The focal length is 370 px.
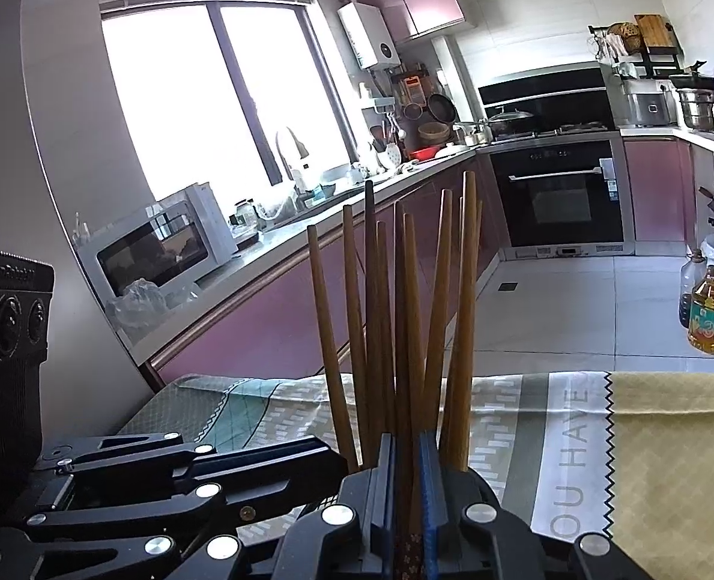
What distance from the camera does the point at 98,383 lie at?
49.4cm

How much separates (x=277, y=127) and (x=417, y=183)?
0.883m

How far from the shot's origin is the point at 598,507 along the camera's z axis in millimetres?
156

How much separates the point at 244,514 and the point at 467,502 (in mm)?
65

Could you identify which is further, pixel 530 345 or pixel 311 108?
pixel 311 108

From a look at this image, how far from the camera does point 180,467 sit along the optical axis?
0.116m

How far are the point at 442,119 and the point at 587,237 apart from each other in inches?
53.15

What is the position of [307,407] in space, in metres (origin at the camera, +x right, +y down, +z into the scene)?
(-0.053, 0.119, 0.361)

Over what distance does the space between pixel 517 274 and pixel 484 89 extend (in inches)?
54.18

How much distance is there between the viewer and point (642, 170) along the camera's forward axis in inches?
60.68

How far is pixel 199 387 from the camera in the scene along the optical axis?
19.77 inches

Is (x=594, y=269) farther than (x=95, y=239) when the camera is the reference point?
Yes

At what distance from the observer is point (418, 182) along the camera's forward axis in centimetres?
156.6

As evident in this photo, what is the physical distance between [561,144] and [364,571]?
227.4 cm

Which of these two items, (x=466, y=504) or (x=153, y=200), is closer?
(x=466, y=504)

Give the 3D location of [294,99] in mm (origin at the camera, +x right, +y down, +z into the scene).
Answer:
(-394, -1145, 1974)

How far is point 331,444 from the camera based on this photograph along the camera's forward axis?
30.8 centimetres

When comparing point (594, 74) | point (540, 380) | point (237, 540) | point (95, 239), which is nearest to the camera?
point (237, 540)

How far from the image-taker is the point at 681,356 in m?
0.998

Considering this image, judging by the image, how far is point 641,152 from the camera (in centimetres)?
149.7

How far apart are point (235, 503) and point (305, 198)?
167.3 centimetres

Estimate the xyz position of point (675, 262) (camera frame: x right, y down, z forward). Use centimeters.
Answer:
(182.4, -26.3, 155.6)

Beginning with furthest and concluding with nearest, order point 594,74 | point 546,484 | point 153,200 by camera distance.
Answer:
point 594,74 > point 153,200 > point 546,484
